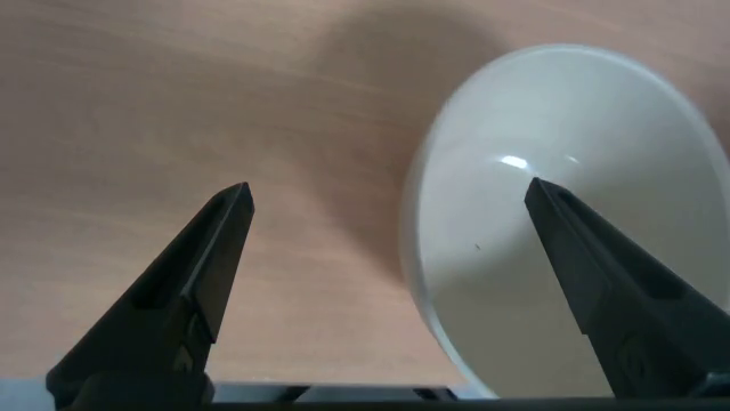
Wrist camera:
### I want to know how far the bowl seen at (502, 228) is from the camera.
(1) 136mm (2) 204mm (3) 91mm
2

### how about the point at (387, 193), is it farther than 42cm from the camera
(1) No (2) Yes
1

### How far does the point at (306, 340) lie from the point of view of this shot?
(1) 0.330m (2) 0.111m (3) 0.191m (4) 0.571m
3

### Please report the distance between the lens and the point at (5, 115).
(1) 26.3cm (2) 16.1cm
2

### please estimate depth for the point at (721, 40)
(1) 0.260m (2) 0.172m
1

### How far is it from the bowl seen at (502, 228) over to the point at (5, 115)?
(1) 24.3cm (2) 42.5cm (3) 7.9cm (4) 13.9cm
1

